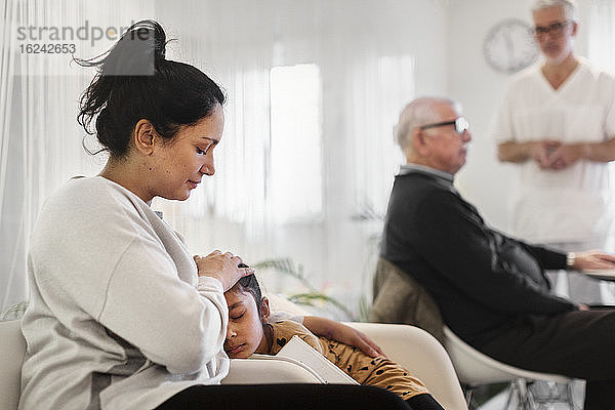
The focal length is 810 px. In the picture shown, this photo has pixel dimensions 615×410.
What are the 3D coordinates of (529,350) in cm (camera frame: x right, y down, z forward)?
(70, 46, 256)

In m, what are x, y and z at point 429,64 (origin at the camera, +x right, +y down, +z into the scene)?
(0.74, -0.85, 4.91)

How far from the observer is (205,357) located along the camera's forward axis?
4.25ft

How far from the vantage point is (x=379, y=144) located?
4.21 m

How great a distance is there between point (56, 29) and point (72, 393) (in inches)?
37.3

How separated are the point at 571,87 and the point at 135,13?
2.31 meters

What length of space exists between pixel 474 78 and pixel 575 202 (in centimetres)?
156

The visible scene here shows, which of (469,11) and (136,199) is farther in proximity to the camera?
(469,11)

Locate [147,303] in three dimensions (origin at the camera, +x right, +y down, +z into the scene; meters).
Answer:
(-0.24, 0.15, 1.23)

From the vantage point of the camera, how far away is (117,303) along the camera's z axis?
4.07 ft

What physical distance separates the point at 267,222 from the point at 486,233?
2.65 ft

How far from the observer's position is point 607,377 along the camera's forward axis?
2.50 m

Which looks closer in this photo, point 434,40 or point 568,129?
point 568,129

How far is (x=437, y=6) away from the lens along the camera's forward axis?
16.4ft

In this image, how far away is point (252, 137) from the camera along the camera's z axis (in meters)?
2.73

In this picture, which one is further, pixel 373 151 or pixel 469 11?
pixel 469 11

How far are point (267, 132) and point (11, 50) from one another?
1232mm

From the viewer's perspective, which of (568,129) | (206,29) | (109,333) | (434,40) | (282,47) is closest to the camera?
(109,333)

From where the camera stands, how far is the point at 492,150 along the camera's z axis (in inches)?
195

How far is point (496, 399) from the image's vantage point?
405 centimetres

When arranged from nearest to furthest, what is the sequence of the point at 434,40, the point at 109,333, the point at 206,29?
1. the point at 109,333
2. the point at 206,29
3. the point at 434,40

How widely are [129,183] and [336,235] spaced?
2.40 meters

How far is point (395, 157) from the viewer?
14.2 feet
